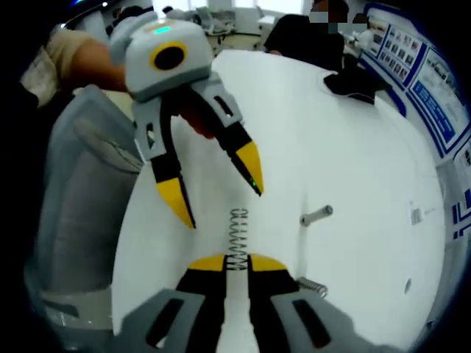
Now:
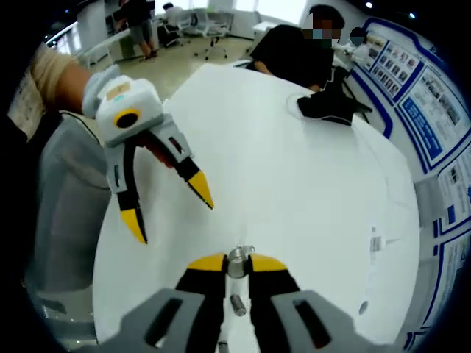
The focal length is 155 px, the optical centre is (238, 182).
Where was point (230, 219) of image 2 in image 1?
[289, 187]
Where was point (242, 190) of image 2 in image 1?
[295, 157]
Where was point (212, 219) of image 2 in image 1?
[269, 188]
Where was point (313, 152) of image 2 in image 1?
[349, 124]
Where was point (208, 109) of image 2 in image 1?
[242, 85]
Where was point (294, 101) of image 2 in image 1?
[322, 79]
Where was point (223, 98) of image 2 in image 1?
[254, 76]
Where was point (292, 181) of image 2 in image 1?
[339, 149]
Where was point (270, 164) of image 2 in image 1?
[316, 133]
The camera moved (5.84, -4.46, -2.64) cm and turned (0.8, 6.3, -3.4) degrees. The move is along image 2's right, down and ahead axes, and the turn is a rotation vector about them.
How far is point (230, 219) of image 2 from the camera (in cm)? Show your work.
Same point in image 1: (289, 187)
Lens distortion: small
Without the rotation = (289, 187) rotated by (-0.8, -6.3, 3.4) degrees = (270, 191)
Shift in x = 270 - 230 = 40 px
Pixels from centre = 270 - 238 = 32 px
Depth = (focal length * move right - pixels from centre * move ahead) / shift = (155 * 5.84 - 32 * (-2.64)) / 40 = (905.2 - (-84.48)) / 40 = 989.68 / 40 = 24.7 cm
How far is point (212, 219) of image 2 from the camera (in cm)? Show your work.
Same point in image 1: (269, 188)
Lens distortion: small
Without the rotation = (269, 188) rotated by (-0.8, -6.3, 3.4) degrees = (251, 191)
Shift in x = 251 - 212 = 39 px
Pixels from centre = 251 - 238 = 13 px
Depth = (focal length * move right - pixels from centre * move ahead) / shift = (155 * 5.84 - 13 * (-2.64)) / 39 = (905.2 - (-34.32)) / 39 = 939.52 / 39 = 24.1 cm
